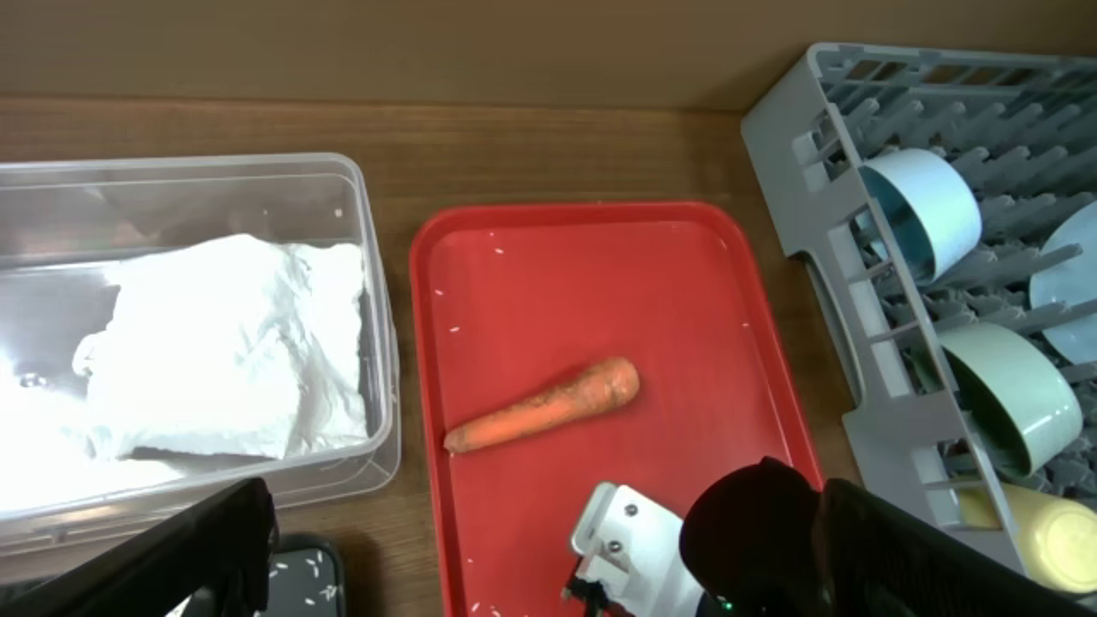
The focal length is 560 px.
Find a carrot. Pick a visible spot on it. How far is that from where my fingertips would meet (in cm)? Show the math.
Where the fingertips would meet: at (544, 507), depth ≈ 9.5 cm
Carrot: at (604, 388), depth ≈ 39.7 cm
Ahead = object depth − fingertip depth = 39.7 − 9.5 = 30.2 cm
Right of the fingertips ≈ 4.0 cm
Down from the fingertips ≈ 2.2 cm
Distance = √(ahead² + right² + down²) = √(30.2² + 4.0² + 2.2²) = 30.5 cm
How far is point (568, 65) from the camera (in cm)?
48.1
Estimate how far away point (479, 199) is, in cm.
47.4
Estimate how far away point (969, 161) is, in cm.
53.7
